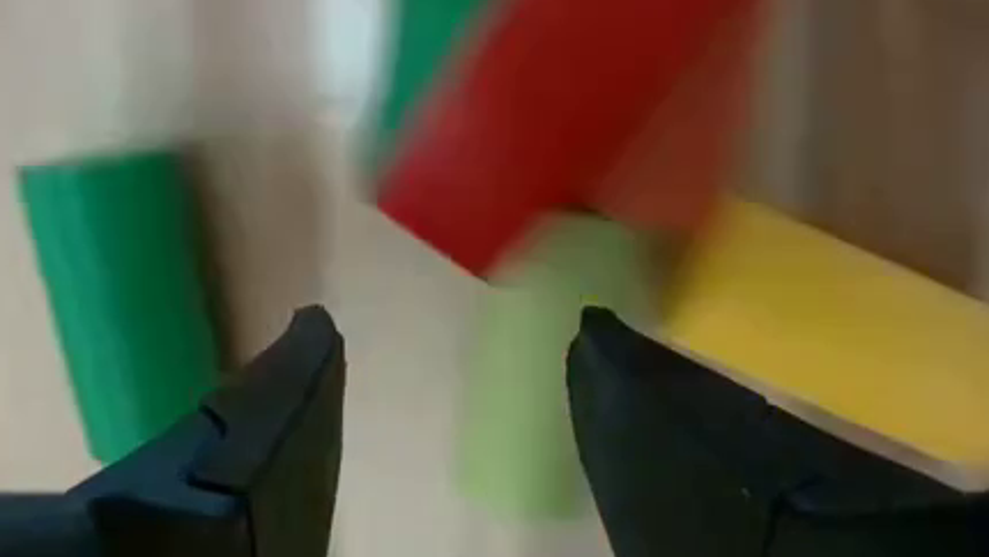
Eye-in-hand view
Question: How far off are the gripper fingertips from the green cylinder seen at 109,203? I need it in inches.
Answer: 3.0 inches.

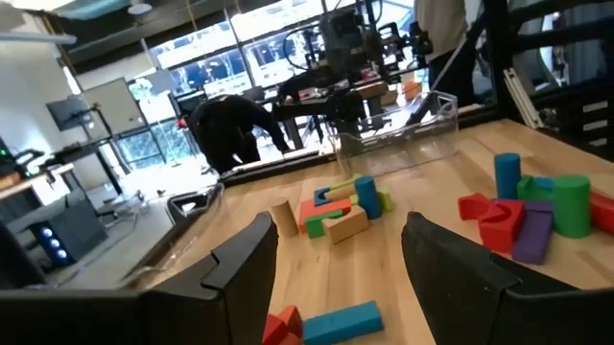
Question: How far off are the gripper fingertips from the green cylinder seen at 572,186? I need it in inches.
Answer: 12.0 inches.

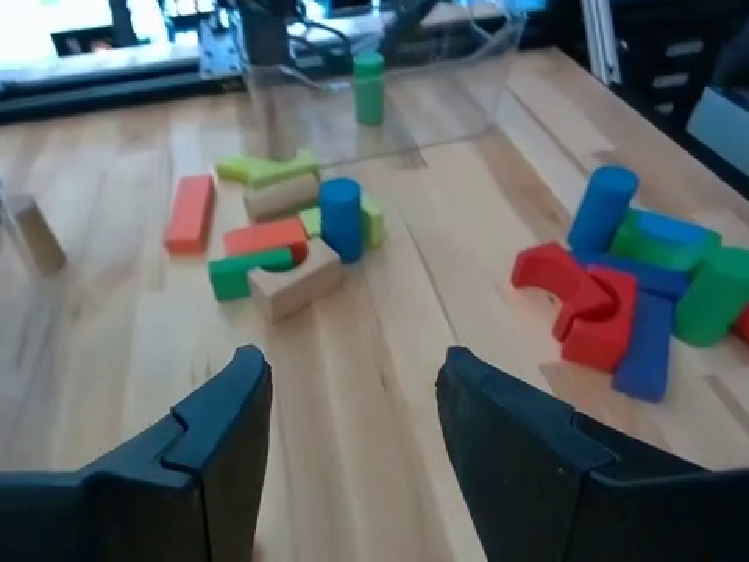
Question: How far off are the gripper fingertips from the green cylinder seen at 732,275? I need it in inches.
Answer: 11.1 inches.

